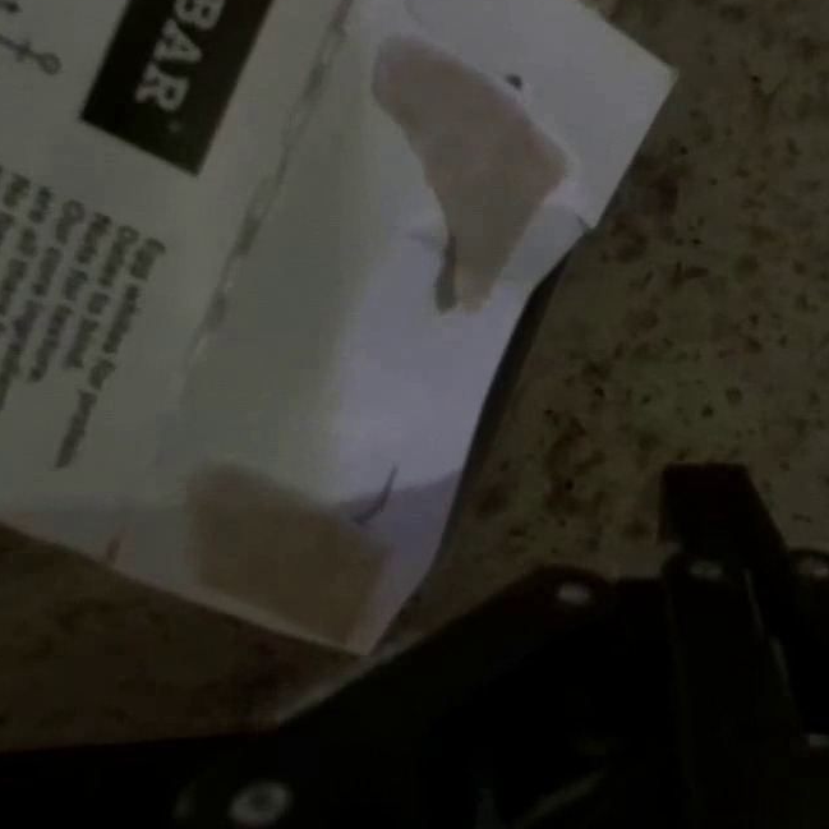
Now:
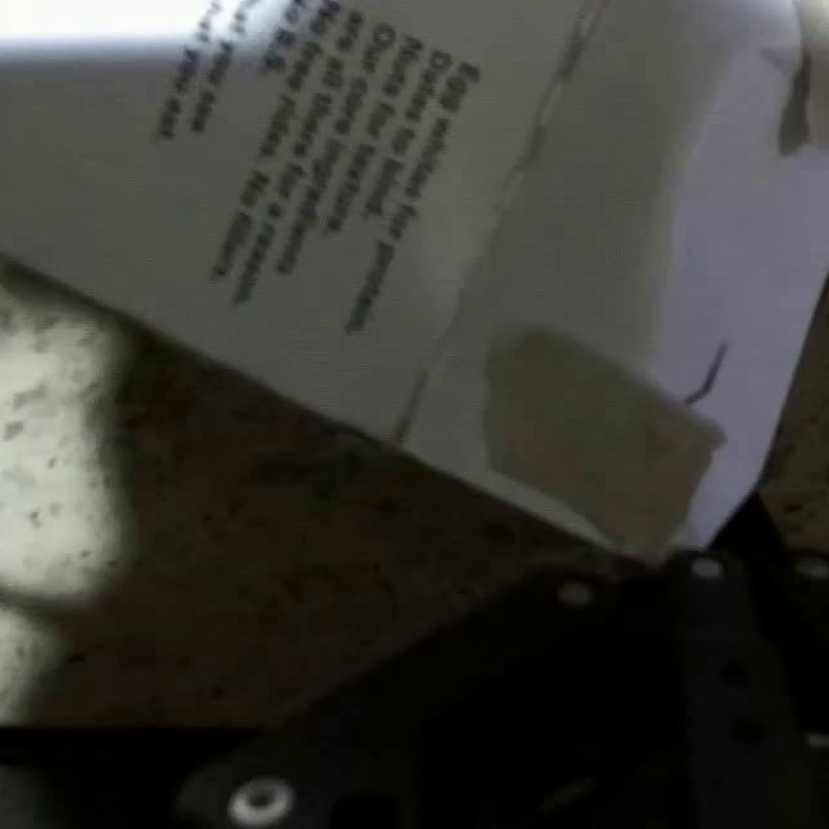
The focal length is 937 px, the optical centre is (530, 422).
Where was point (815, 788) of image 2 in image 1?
on the gripper
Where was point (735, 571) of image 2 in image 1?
on the gripper
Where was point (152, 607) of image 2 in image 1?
out of view
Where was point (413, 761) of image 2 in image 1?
on the gripper
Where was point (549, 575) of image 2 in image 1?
on the gripper
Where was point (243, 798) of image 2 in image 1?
on the gripper
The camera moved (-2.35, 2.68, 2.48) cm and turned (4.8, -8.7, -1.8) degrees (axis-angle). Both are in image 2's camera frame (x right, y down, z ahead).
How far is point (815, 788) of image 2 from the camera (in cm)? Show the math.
Match in image 1: it moves with the camera, so can't triangulate
Depth ≈ 7.9 cm
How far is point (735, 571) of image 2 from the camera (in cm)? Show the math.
Match in image 1: it moves with the camera, so can't triangulate
Depth ≈ 12.8 cm
